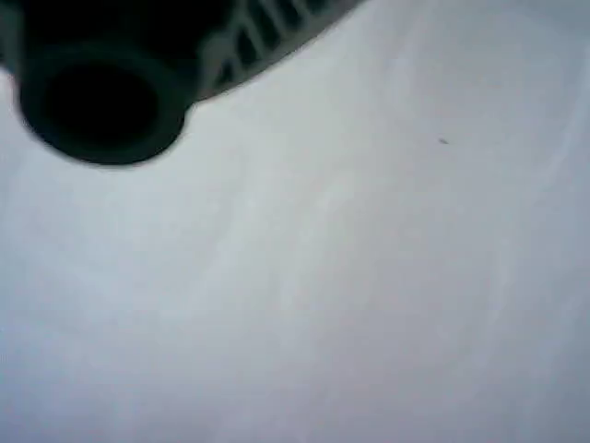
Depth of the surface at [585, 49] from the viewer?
22.8 centimetres
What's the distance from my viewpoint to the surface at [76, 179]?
23.8 centimetres
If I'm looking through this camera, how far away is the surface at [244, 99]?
23.0 centimetres
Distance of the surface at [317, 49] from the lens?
22.6 centimetres
